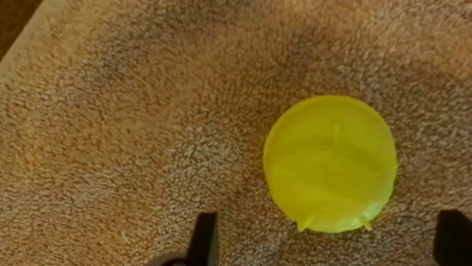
Does the round yellow cup at column 329, row 162 measure less than 2 cm from side to side? (yes/no)
=> No.
Need depth of the round yellow cup at column 329, row 162 from the camera. Use cm. Round it.
=> 17 cm.
